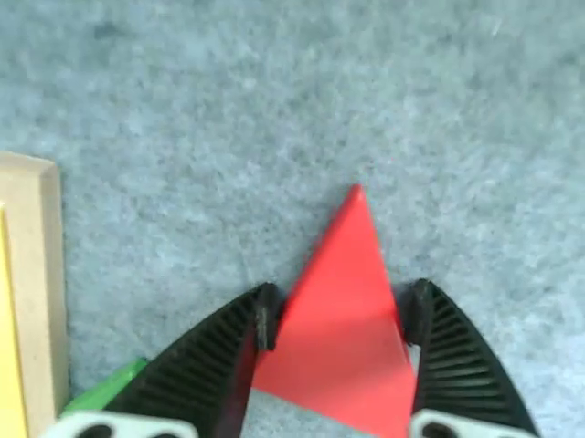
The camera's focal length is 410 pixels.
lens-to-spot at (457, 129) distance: 9.5 cm
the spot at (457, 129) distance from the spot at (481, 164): 1.1 cm
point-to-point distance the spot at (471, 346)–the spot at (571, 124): 5.5 cm
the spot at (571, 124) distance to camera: 9.3 cm
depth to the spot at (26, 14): 8.8 cm
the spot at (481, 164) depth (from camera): 9.9 cm
